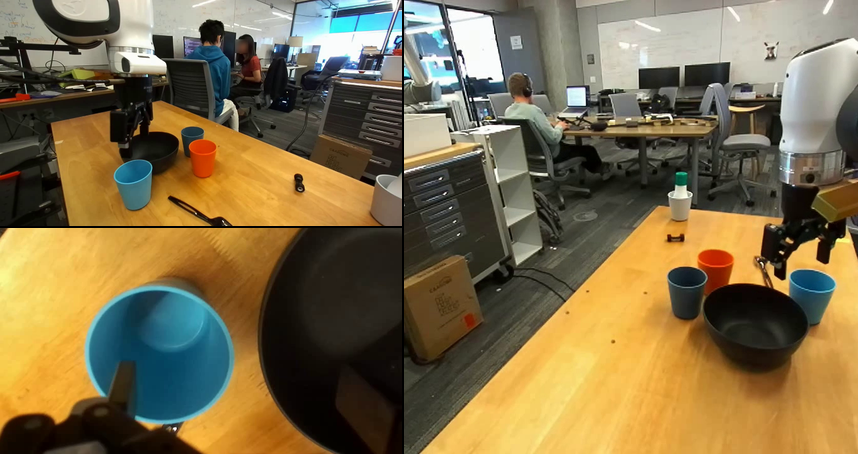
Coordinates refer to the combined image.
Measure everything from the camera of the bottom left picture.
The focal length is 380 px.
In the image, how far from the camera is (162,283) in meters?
0.197

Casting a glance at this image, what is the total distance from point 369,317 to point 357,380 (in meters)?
0.133

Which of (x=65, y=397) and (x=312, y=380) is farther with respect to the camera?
(x=65, y=397)

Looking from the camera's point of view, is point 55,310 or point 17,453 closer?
point 17,453

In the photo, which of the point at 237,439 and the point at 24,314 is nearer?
the point at 24,314

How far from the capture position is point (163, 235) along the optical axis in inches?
9.98

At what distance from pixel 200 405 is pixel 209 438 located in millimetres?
109

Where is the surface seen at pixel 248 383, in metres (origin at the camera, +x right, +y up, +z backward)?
(0.036, -0.032, -0.291)

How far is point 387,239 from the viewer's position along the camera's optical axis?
253mm

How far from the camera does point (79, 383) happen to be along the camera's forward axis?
292 millimetres

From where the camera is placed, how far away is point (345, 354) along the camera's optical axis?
27.8 centimetres

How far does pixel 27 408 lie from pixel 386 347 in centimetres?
27.7

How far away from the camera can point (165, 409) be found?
8.47 inches

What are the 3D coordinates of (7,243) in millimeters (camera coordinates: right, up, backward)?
(-137, 69, -255)

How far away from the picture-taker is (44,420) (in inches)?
4.17

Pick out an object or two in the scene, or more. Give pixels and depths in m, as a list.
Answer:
- blue cup (169, 367): 0.260 m
- bowl (374, 285): 0.263 m

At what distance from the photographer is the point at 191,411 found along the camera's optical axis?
0.209m

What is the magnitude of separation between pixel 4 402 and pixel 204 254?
20.1cm
